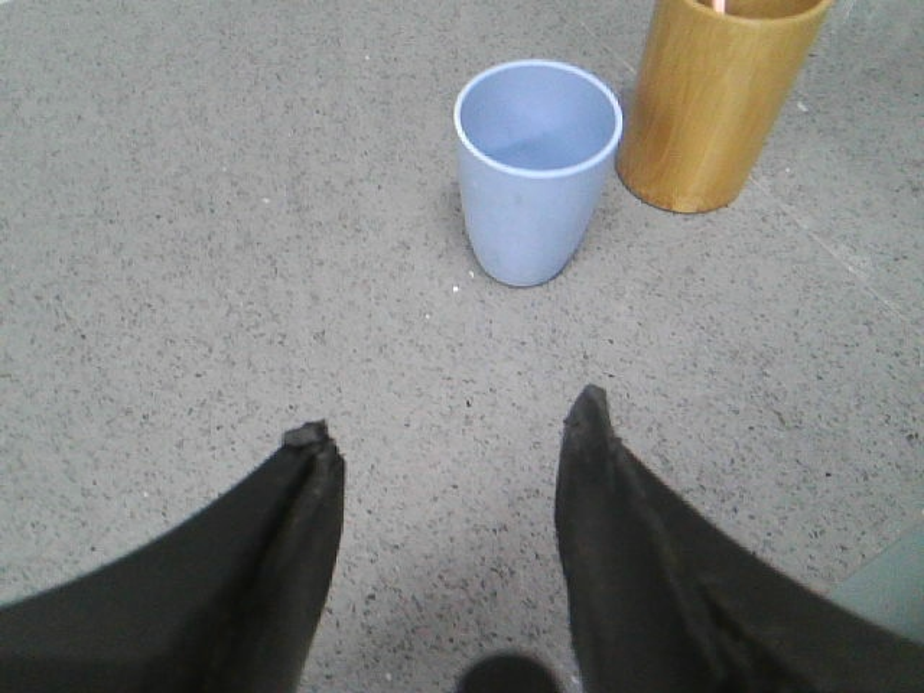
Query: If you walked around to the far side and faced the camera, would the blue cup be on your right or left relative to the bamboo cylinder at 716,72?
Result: right
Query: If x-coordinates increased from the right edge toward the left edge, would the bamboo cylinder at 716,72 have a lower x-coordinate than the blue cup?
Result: yes
